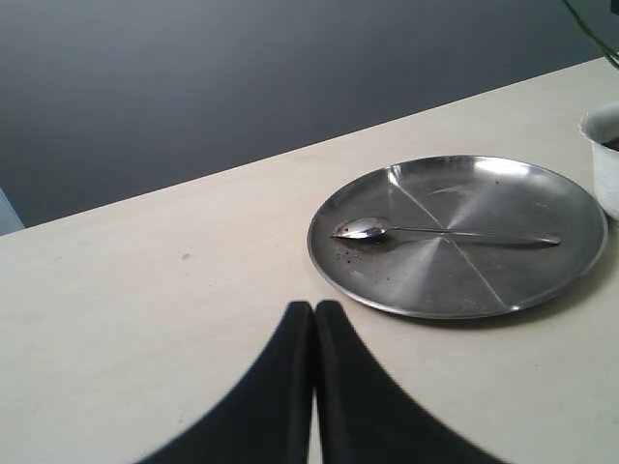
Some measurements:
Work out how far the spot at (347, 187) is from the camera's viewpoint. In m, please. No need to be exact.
Its depth is about 0.55 meters.
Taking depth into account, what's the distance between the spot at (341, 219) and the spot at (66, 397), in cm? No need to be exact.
About 30 centimeters apart.
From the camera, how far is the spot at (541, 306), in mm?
About 368 millimeters.
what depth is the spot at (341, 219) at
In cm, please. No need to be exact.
51 centimeters or so.
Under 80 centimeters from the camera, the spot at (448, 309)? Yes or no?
Yes.
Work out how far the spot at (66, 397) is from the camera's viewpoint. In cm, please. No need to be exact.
I'd say 38 centimeters.
